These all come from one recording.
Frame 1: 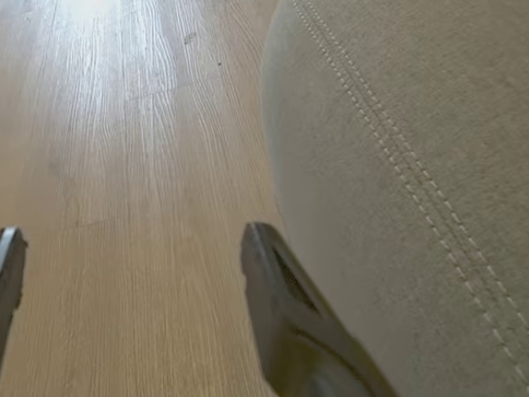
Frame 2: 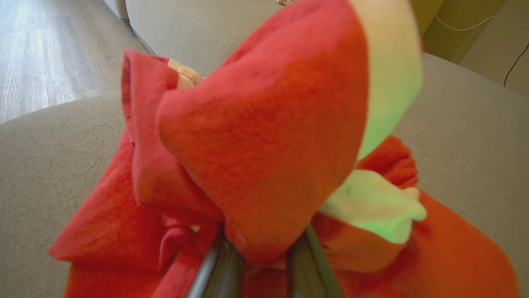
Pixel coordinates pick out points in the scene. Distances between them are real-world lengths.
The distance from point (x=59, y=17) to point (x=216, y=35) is 172.6 cm.
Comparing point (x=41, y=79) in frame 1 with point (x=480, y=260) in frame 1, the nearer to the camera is point (x=480, y=260) in frame 1.
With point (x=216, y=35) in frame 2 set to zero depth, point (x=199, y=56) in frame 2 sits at 9.8 cm.
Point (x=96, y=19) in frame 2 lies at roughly 140.9 cm from the camera.
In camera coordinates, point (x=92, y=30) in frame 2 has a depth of 127.8 cm.
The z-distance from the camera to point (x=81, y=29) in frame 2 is 127.2 cm.
